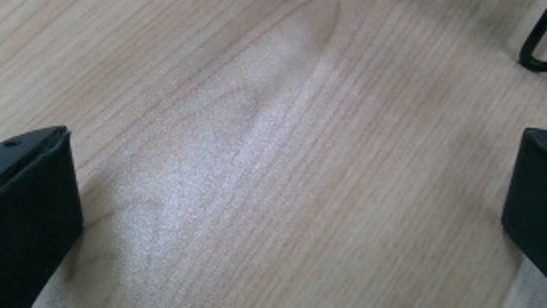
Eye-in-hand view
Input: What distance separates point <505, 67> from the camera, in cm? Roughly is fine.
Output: 16
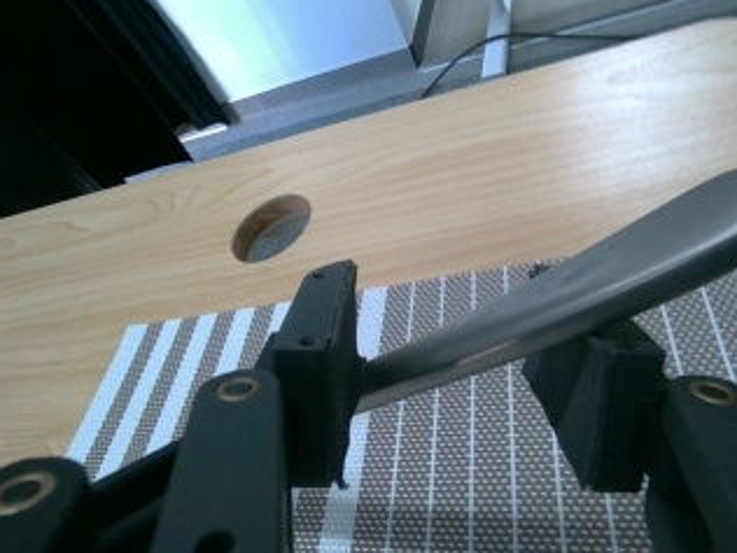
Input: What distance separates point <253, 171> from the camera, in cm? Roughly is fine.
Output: 33
